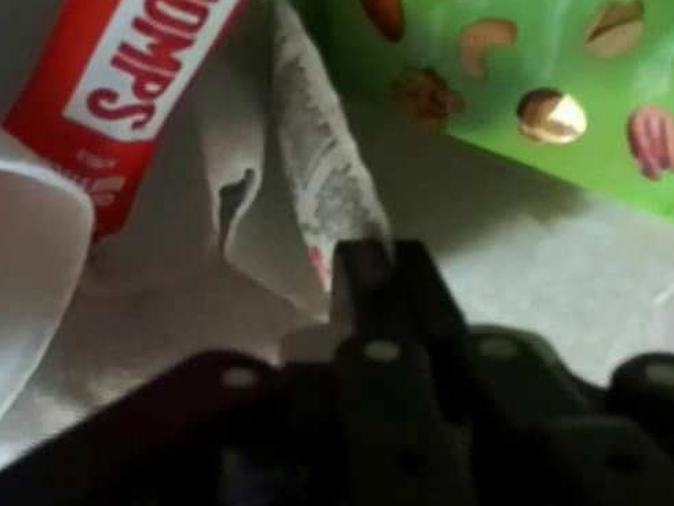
Length of the straight line joining the thin whitish sachet at pixel (321, 146) and point (62, 284)? -> about 0.051 metres
Please report the distance between the lens and point (450, 62). -> about 0.185 metres
Tell me how far into the scene point (258, 229) sits, measured from the camera. -> about 0.189 metres
